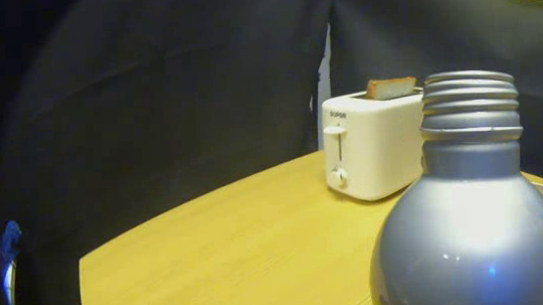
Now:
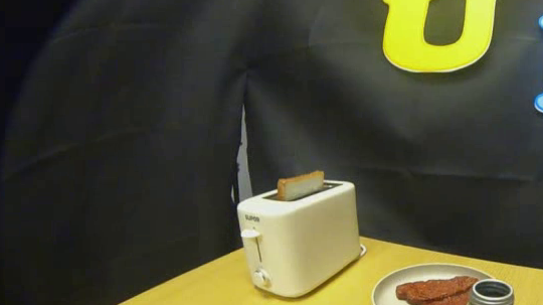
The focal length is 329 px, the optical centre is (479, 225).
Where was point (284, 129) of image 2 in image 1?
[371, 42]
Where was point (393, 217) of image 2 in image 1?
hidden
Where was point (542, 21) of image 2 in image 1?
out of view
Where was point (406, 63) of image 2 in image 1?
out of view
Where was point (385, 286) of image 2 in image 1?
hidden
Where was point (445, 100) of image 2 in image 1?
out of view
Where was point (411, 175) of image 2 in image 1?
hidden
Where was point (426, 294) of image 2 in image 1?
hidden
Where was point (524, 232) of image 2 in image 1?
out of view
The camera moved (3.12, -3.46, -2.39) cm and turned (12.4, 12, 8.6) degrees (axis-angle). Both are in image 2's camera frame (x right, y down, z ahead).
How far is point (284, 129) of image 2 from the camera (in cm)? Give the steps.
Match in image 1: (371, 42)
Lens distortion: too large to triangulate
Depth by eye ≈ 83.6 cm
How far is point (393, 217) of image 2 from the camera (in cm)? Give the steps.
Match in image 1: hidden, so can't triangulate
Depth by eye ≈ 81.3 cm
